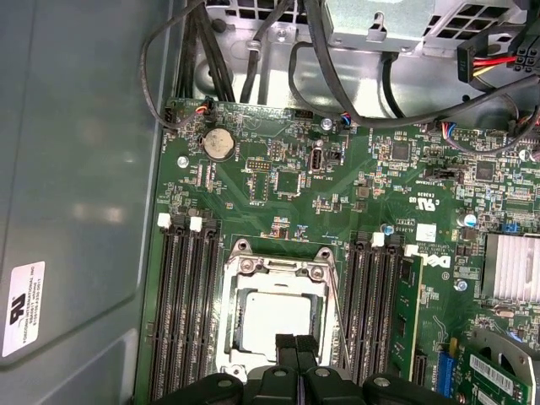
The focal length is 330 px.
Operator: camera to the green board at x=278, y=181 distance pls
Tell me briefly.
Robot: About 22.6 cm from the camera.
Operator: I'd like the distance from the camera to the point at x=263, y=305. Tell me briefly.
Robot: It's 21.6 cm away.
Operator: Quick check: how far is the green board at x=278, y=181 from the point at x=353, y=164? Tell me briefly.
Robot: I get 5.2 cm.
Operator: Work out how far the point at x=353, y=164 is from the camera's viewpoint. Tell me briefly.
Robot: 22.6 cm from the camera.
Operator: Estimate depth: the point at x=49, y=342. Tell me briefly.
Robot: Approximately 13.3 cm.
